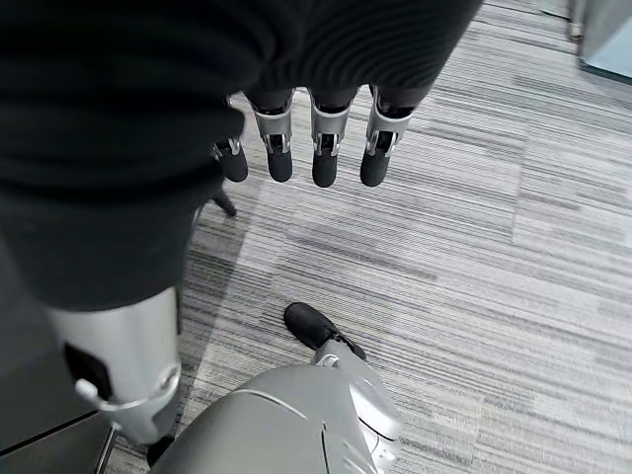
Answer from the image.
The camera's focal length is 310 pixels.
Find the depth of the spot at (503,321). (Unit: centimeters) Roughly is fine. Roughly 60 cm.
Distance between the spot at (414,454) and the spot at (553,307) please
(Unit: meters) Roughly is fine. Approximately 0.39 m.
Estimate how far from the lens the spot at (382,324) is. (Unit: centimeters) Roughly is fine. 62 cm.
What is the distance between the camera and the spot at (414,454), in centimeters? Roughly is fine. About 57 cm from the camera.
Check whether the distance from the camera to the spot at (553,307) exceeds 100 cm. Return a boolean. false
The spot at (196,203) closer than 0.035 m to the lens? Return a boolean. false
